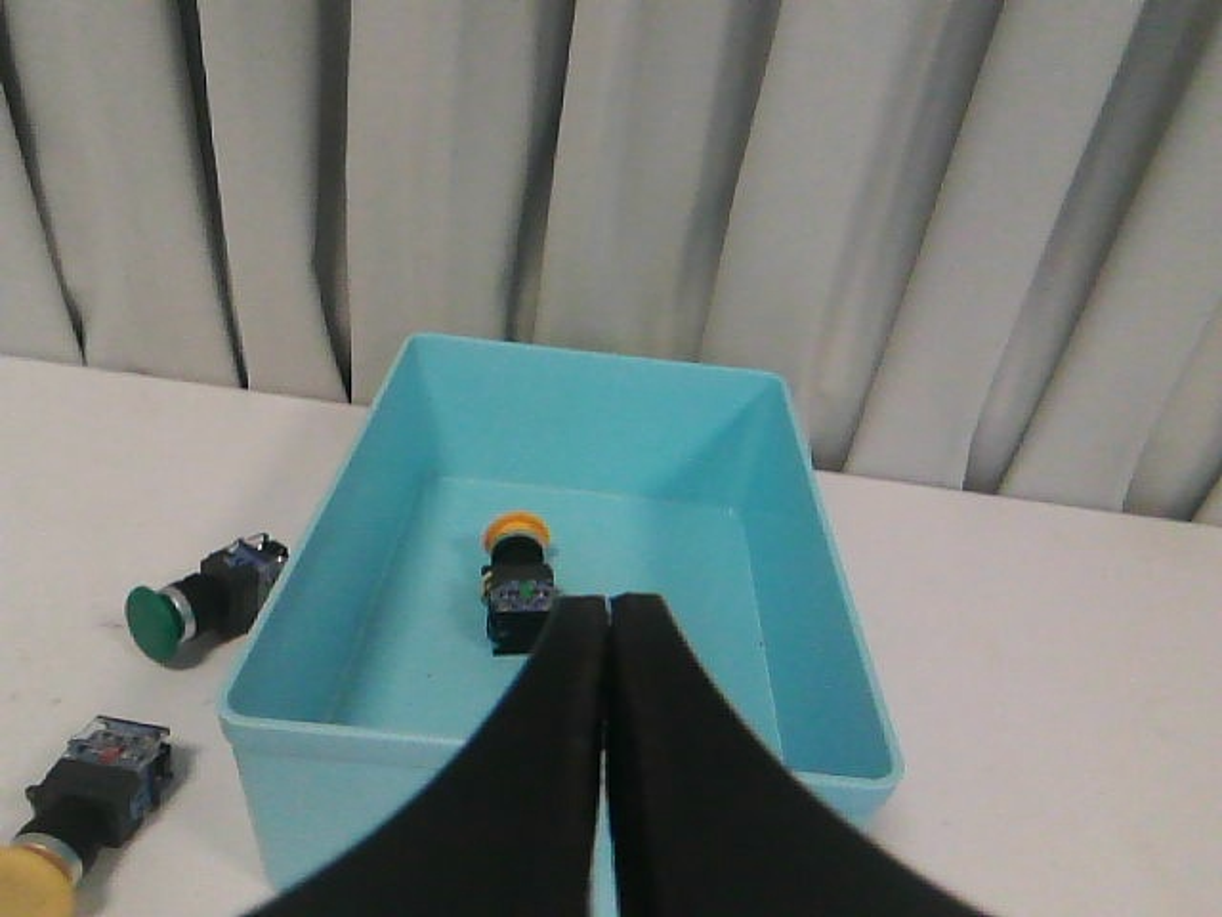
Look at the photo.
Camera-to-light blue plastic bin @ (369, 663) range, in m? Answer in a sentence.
It's roughly 0.471 m from the lens.
